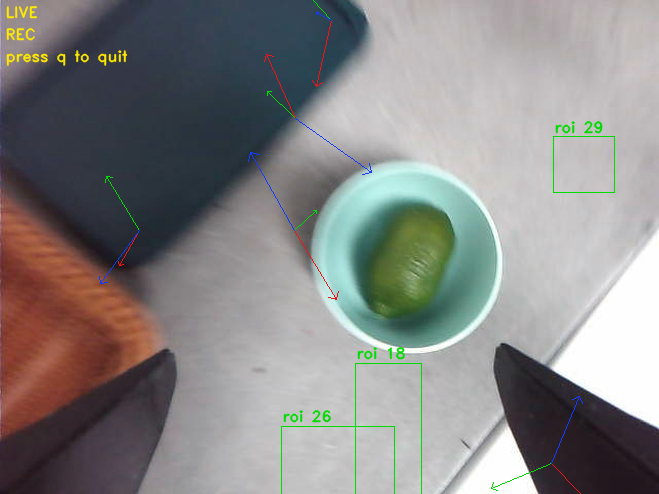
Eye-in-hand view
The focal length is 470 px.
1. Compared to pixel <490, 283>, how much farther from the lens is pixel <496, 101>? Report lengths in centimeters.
7
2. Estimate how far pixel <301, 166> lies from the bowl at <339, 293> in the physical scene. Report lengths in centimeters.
10
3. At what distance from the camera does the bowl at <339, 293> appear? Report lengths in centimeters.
32
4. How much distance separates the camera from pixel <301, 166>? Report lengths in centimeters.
36
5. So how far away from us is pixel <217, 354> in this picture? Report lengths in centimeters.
34
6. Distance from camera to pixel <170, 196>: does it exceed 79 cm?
no
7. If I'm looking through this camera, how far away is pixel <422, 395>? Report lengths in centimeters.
34
